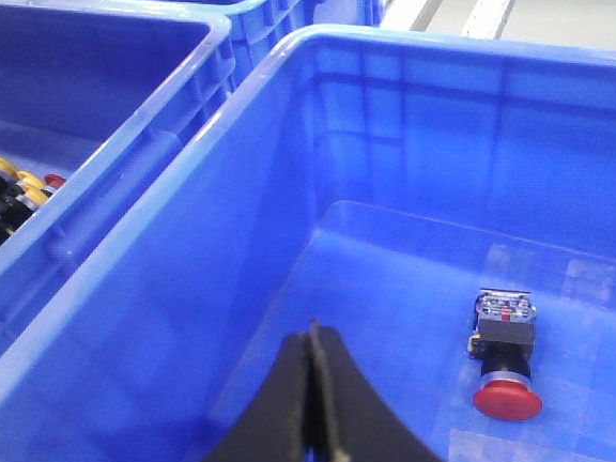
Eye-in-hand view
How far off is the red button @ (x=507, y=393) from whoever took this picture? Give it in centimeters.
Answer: ~29 centimeters
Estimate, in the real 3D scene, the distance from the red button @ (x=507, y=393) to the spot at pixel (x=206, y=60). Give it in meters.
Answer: ~0.27 meters
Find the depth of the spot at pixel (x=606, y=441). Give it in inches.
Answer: ~12 inches
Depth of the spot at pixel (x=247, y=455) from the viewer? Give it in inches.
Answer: ~3 inches
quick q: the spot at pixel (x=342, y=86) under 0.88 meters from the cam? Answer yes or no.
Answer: yes
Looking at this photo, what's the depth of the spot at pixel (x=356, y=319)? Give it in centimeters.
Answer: ~37 centimeters
